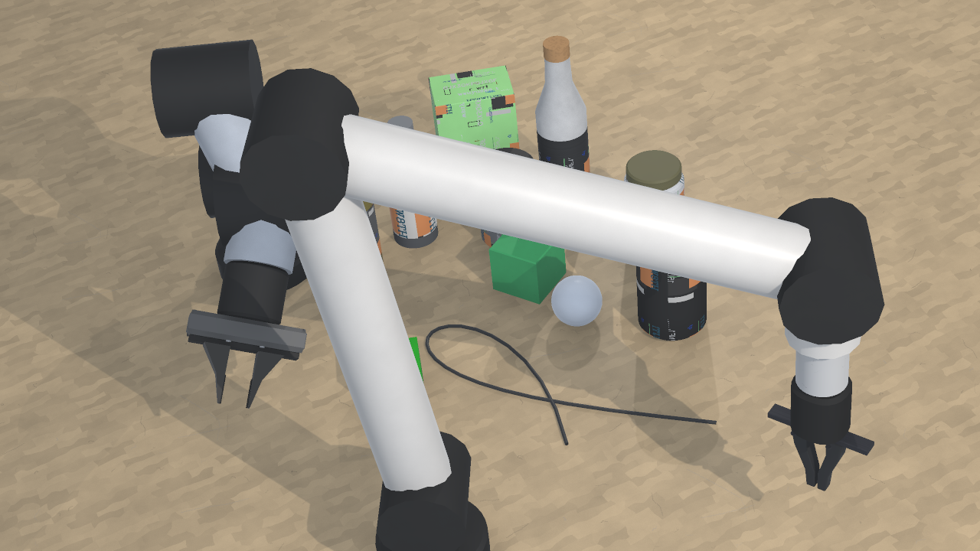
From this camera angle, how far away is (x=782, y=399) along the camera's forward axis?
173.4 cm

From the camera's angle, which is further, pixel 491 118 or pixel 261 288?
pixel 491 118

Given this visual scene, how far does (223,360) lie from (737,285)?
1.849 ft

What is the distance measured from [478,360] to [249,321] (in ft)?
0.940

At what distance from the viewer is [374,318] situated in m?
1.377

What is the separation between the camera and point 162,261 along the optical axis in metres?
2.002

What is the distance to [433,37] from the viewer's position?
7.668 ft

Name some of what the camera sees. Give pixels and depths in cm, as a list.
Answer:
- bottle (561, 111): 190.3 cm
- ball (576, 301): 181.0 cm

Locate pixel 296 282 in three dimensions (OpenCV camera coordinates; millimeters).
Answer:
(-227, 8, 1937)

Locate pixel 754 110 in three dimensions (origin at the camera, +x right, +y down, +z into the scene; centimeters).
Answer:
(34.2, -21.3, 213.5)

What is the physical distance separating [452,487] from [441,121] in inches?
21.46

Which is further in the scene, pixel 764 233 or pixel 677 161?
pixel 677 161

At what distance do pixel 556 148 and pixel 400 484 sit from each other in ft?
1.871

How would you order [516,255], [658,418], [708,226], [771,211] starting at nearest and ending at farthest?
[708,226]
[658,418]
[516,255]
[771,211]

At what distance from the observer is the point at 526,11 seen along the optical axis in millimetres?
2369

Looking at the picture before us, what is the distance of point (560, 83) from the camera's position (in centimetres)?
188.8

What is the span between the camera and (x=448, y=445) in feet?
5.095

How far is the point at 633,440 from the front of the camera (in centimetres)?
170.7
